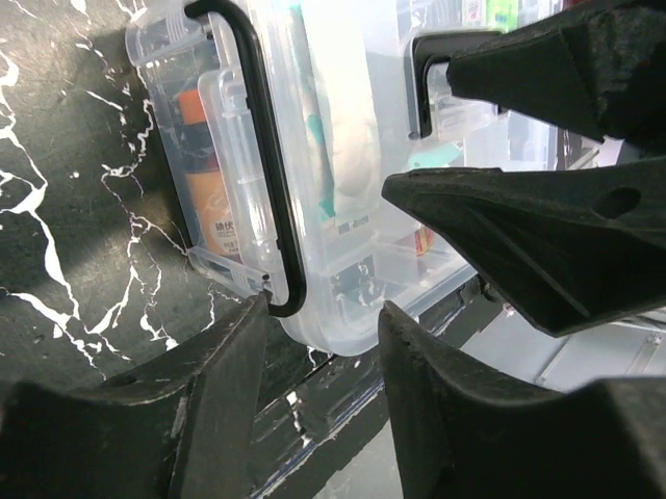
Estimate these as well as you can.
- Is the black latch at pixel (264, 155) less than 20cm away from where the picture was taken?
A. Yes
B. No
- A
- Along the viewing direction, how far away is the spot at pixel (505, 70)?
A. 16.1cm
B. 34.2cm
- A
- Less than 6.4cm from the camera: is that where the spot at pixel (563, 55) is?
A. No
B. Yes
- A
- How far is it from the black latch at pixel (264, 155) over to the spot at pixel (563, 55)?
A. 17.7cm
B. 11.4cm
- B
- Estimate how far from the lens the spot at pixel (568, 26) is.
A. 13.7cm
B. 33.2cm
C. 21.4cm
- A
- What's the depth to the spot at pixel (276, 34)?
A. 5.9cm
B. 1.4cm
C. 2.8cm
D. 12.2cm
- D
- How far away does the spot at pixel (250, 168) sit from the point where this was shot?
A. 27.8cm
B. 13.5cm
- B
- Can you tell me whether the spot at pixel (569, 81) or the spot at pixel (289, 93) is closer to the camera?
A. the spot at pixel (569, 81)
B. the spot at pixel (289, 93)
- B
